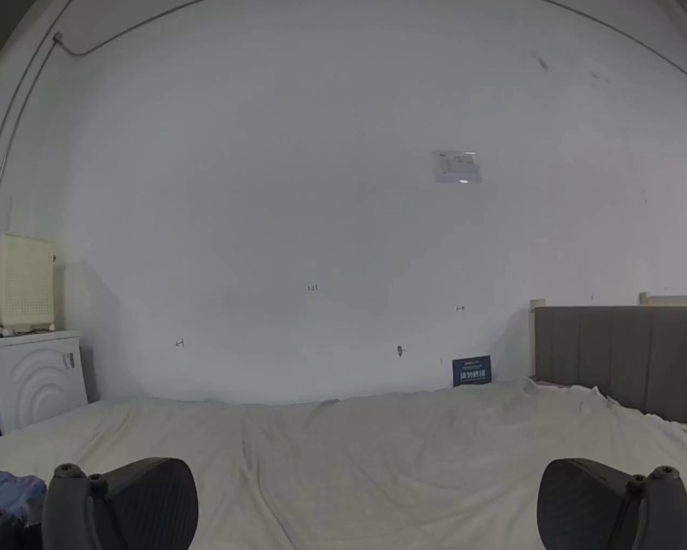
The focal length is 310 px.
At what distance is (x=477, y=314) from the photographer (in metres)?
1.206

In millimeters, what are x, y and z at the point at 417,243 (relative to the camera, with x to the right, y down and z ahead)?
(306, -135, 1255)

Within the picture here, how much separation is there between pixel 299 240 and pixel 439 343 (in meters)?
0.724

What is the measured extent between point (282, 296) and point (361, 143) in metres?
0.763

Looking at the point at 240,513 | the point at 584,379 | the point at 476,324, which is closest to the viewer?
the point at 240,513

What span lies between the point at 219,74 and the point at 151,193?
75.7 cm

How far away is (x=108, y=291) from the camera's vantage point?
1.310 m

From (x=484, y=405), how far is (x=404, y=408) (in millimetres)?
265

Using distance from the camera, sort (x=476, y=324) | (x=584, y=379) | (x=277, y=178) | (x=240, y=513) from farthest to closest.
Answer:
1. (x=277, y=178)
2. (x=476, y=324)
3. (x=584, y=379)
4. (x=240, y=513)

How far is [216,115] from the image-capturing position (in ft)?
4.548

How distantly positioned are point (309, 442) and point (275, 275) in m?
0.725

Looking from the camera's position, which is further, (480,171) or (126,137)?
(126,137)

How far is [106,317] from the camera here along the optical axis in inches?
51.02

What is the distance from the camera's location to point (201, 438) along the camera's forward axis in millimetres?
744

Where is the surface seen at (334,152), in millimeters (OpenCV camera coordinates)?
(-47, -552, 1318)

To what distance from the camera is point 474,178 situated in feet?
4.193

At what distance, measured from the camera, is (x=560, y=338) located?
897mm

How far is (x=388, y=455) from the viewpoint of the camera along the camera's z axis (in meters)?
0.612

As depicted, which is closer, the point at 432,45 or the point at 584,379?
the point at 584,379

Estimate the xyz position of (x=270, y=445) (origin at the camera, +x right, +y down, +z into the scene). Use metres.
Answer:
(-0.201, 0.443, 0.714)

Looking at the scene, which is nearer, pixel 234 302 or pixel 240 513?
pixel 240 513

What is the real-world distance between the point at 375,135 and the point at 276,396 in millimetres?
1223

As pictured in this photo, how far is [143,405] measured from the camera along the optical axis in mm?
1046
